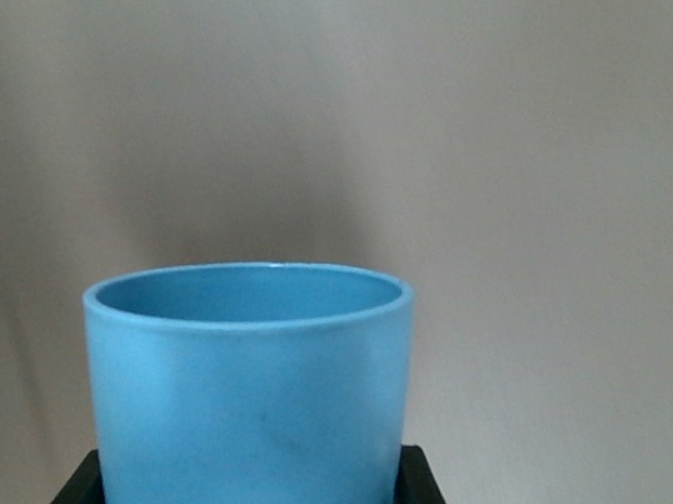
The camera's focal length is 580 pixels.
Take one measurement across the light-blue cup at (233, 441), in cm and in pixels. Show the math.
Physical size: about 7.6 cm
Opposite edges: (98, 441), (400, 441)
Apparent size = 400 - 98 = 302 px
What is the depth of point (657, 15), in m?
0.293
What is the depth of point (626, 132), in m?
0.290
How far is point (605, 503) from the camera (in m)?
0.278
